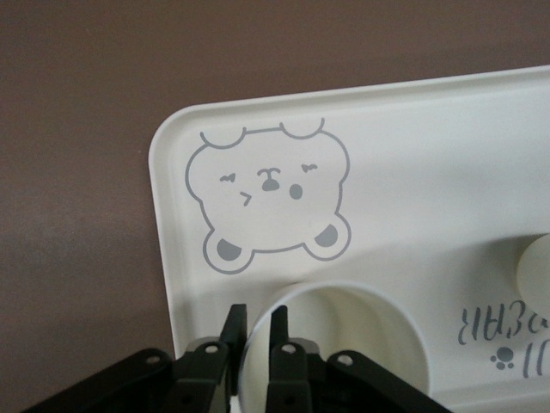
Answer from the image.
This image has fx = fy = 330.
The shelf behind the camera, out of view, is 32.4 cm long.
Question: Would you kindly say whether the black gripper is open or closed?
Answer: Mostly closed, with a small gap.

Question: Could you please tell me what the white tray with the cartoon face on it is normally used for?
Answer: It is normally used for holding or carrying things such as food and drinks.

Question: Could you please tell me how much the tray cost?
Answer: Sorry, I can't tell.

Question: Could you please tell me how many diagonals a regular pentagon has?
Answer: A regular pentagon has five diagonals.

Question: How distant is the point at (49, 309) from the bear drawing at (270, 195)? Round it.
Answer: About 16 centimetres

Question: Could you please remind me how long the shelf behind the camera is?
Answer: The shelf behind the camera is 32.4 cm long.

